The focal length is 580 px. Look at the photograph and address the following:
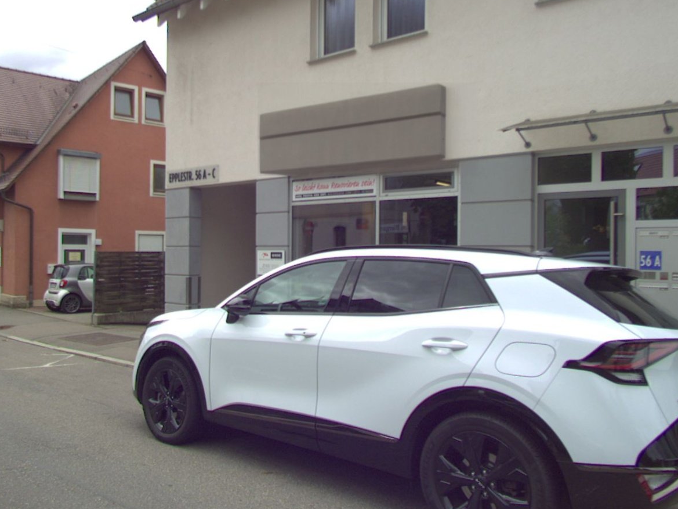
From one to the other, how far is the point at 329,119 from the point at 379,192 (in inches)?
54.2

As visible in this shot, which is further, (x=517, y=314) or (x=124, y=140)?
(x=124, y=140)

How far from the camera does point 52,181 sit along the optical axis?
756 inches

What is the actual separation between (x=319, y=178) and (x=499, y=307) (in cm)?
608

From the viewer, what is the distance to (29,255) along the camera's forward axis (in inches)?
736

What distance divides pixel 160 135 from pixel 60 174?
4.40 metres

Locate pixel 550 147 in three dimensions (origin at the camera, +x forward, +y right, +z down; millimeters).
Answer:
(7273, 2491, -1249)

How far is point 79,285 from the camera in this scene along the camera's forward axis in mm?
17090

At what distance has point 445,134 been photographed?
25.5 feet

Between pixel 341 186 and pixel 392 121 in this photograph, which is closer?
pixel 392 121

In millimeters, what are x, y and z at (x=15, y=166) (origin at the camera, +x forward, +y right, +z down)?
(19672, -11730, -3119)

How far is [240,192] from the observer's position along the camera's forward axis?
12.4m

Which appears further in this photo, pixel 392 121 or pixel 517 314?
pixel 392 121

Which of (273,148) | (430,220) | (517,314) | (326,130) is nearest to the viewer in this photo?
(517,314)

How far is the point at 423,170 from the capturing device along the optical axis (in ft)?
26.9

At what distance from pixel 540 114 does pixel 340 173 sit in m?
2.91

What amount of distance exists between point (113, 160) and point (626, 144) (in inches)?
718

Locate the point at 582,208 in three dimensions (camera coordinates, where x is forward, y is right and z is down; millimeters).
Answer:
(9325, 3649, -690)

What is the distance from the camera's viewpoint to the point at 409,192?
8292mm

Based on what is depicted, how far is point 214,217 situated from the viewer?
1180 cm

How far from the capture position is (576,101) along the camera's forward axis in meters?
7.08

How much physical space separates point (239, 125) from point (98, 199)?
12.3 metres

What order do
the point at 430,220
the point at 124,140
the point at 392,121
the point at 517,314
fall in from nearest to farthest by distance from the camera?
the point at 517,314 → the point at 392,121 → the point at 124,140 → the point at 430,220
